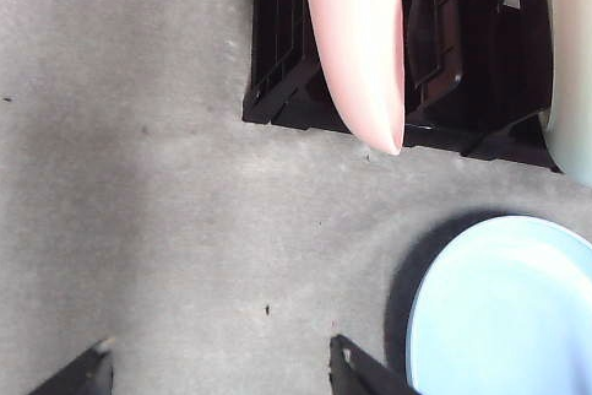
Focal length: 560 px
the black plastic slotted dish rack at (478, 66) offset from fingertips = 170 mm to the right / 37 mm up / 281 mm forward
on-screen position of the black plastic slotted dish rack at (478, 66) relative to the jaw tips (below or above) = above
